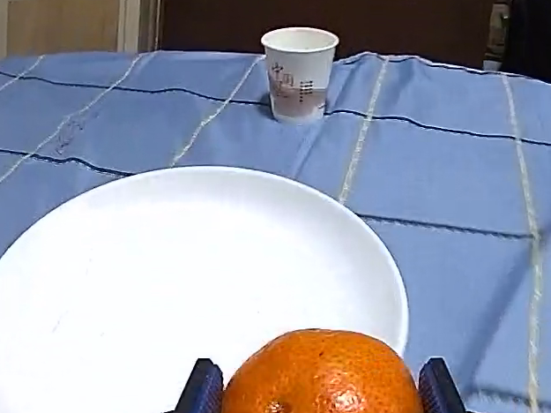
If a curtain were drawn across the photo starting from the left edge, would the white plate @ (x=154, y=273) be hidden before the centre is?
yes
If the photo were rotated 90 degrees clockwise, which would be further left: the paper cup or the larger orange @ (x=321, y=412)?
the larger orange
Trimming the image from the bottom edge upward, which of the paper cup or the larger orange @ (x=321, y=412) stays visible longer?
the paper cup
